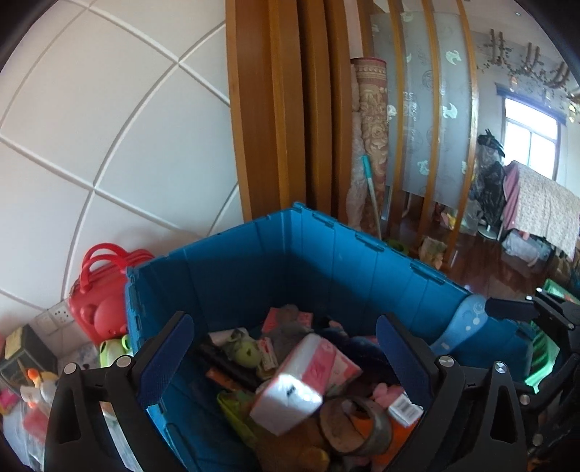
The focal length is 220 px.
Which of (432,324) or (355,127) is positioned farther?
(355,127)

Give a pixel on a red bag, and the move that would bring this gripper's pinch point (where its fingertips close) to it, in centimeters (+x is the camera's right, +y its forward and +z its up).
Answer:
(105,286), offset (-44.1, 27.7, -5.9)

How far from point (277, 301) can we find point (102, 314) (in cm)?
47.4

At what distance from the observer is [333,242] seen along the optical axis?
1.445ft

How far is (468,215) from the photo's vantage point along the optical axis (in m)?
2.352

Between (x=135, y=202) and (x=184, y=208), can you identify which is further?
(x=184, y=208)

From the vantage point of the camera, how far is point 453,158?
87.2 centimetres

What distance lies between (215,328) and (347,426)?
393mm

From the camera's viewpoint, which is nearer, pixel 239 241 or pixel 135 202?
pixel 239 241

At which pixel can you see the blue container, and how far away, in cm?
(326, 261), 47.9 cm

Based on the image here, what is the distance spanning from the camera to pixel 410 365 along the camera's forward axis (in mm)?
72

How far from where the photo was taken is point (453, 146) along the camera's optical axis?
840 mm

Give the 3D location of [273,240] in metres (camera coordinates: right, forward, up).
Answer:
(-0.032, 0.524, 0.017)

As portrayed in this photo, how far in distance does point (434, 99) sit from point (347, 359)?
1210 millimetres

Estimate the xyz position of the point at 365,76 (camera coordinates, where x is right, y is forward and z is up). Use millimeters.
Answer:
(356, 752, 779)

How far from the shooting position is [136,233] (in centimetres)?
55.5

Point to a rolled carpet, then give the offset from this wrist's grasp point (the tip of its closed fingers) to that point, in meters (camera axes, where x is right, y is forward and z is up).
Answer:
(369, 145), offset (0.392, 0.799, 0.523)

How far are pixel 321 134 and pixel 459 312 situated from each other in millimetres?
676

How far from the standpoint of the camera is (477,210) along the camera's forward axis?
2.244 meters

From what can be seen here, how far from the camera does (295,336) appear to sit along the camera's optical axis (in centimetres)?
45.3
